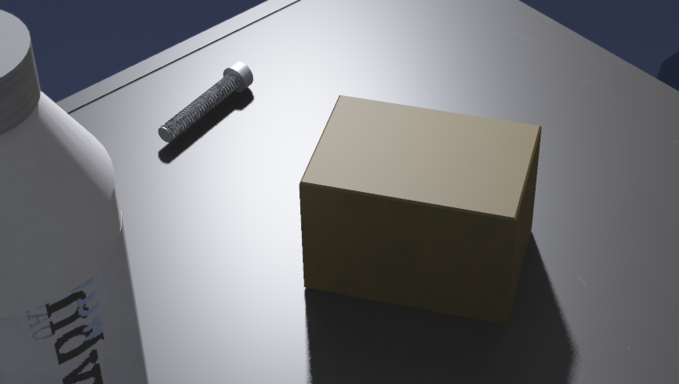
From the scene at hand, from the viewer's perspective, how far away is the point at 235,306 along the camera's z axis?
0.40 meters

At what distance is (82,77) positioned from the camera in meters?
3.04

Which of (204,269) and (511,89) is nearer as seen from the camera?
(204,269)

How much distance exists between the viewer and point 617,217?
0.42 meters

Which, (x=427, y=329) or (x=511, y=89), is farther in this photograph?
(x=511, y=89)

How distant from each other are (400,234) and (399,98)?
10.0 cm

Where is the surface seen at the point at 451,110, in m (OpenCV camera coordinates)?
(0.037, -0.027, 0.462)

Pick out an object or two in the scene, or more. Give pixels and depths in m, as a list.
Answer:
- block (419,207): 0.369 m

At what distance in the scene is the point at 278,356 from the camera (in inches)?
15.07

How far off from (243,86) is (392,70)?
0.170ft

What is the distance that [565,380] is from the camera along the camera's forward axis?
375 millimetres

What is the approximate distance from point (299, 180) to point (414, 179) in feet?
0.23

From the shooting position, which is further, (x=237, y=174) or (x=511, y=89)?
(x=511, y=89)

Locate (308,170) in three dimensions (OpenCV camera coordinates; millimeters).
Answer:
(-8, -6, 379)

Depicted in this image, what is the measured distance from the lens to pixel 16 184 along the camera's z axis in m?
0.28

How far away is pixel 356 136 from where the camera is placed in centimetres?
39.0

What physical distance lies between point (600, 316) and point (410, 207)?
6.6 centimetres

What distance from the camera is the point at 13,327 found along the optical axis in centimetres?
29.7
